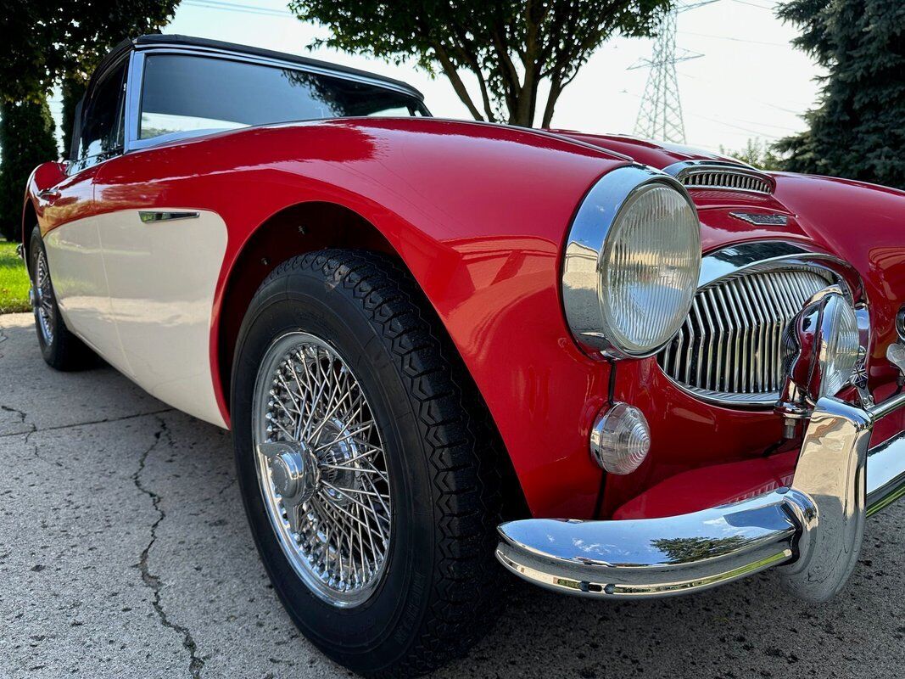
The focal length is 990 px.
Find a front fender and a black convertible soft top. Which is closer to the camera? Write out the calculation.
Front fender: at (446, 245), depth ≈ 179.8 cm
Black convertible soft top: at (259, 53), depth ≈ 308.0 cm
Comparison: 179.8 < 308.0
Answer: front fender
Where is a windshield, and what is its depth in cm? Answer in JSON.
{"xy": [253, 95], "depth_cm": 298.7}
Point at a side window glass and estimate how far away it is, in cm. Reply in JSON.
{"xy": [104, 119], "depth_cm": 328.7}
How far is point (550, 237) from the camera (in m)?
1.736
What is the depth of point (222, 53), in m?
2.994
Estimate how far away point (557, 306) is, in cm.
173.7
